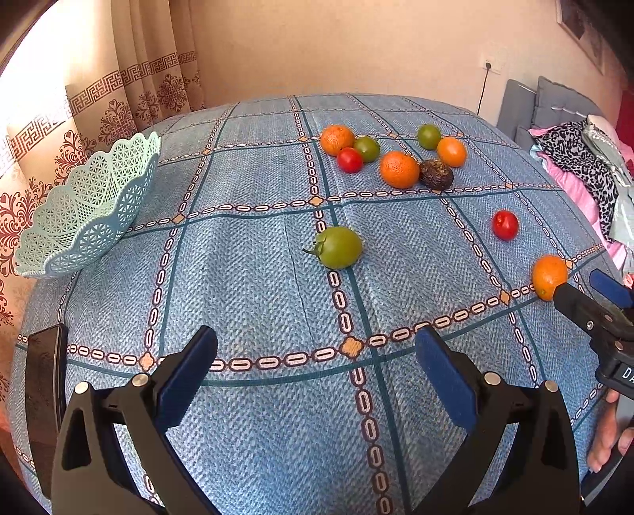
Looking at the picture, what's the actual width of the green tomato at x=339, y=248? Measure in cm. about 3.0 cm
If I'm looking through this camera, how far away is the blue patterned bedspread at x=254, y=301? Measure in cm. about 15.0 cm
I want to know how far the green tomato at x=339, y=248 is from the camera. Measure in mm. about 150 mm
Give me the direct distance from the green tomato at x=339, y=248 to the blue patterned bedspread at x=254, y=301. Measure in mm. about 63 mm
